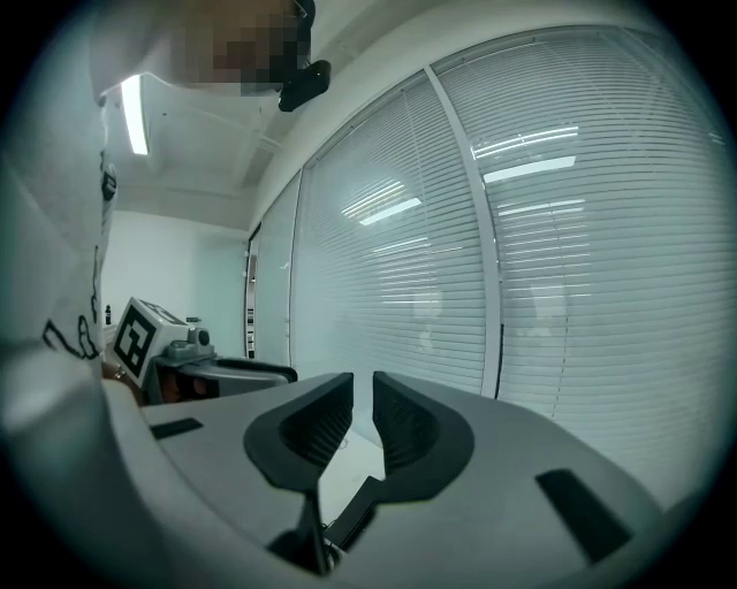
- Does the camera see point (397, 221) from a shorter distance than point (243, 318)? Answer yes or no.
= Yes
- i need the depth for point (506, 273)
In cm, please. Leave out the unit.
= 34.9
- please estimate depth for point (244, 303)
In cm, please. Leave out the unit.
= 245.3
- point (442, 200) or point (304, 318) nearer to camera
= point (442, 200)
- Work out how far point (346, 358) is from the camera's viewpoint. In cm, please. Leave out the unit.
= 70.0
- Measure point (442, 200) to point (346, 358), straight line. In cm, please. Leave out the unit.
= 68.3
